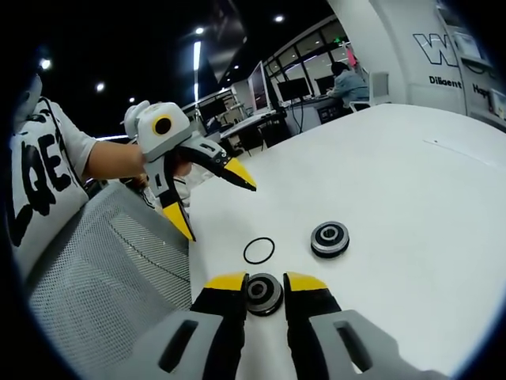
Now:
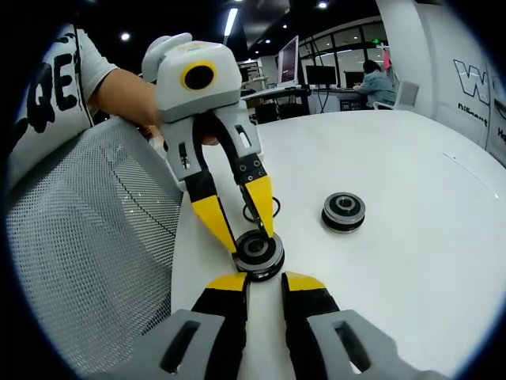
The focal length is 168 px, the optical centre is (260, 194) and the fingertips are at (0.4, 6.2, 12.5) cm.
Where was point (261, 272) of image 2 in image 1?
[264, 308]
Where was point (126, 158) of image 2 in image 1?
[130, 222]
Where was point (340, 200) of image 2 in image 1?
[324, 232]
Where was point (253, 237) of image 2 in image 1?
[255, 281]
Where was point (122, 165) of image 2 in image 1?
[128, 229]
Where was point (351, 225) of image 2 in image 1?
[339, 251]
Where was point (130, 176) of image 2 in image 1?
[137, 237]
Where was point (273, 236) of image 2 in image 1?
[270, 277]
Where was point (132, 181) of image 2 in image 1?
[140, 242]
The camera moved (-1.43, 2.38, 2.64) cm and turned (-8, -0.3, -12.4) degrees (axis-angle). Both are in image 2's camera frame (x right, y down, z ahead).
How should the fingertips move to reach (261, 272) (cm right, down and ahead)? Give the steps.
In image 1: (264, 308)
Lens distortion: too large to triangulate
Depth: about 11.6 cm
Right of the camera: about 0.1 cm
Down from the camera: about 5.8 cm
Offset = (right, down, depth) - fingertips = (0.1, 5.8, 11.6) - (0.4, 6.2, 12.5) = (-0.3, -0.4, -0.9) cm
Would closing now pinch that exact spot? yes
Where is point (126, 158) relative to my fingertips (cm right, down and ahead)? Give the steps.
In image 1: (130, 222)
Lens distortion: too large to triangulate
Depth: about 19.4 cm
Right of the camera: about -20.8 cm
Down from the camera: about -5.6 cm
Offset = (right, down, depth) - fingertips = (-20.8, -5.6, 19.4) - (0.4, 6.2, 12.5) = (-21.2, -11.8, 6.9) cm
Would closing now pinch that exact spot? no
